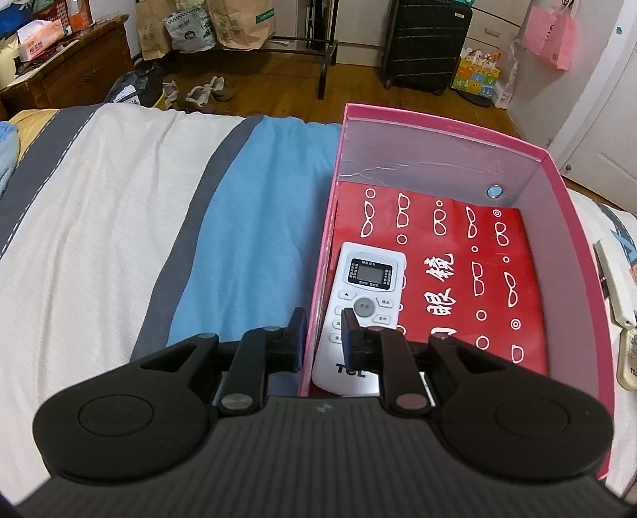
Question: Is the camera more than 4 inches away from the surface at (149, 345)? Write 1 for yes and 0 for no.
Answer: 1

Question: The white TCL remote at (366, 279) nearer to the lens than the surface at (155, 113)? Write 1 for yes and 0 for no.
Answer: 1

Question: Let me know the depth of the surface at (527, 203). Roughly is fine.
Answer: ~10 inches

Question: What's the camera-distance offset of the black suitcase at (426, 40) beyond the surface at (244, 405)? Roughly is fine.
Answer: ~39 inches

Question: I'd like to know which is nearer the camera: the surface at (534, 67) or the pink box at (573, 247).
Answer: the pink box at (573, 247)

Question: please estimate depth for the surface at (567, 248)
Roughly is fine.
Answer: ~8 inches

